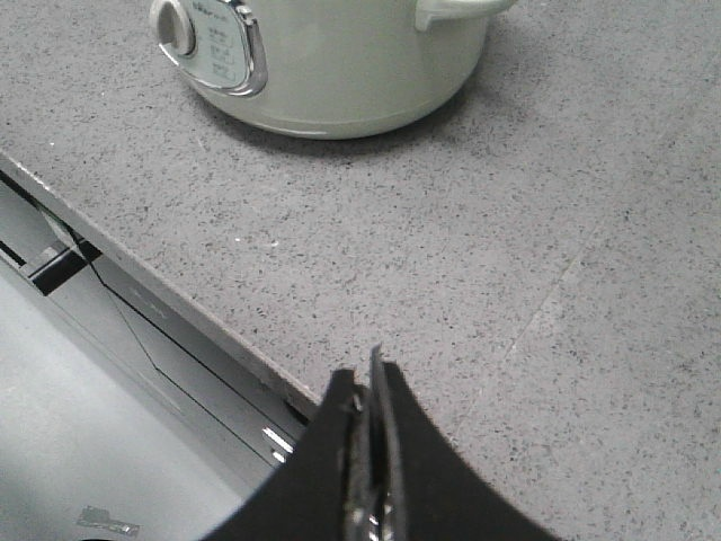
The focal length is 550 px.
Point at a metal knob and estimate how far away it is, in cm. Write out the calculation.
Pixel: (171, 23)
Edges: (152, 27), (192, 27)
Size in the image = 192 − 152 = 40 px
Physical size ≈ 2.6 cm
Depth = focal length × physical size ÷ size in the image = 550 × 2.6 ÷ 40 = 35.8 cm
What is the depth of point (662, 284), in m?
0.351
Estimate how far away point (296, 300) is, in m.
0.333
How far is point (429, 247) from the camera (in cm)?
36.0
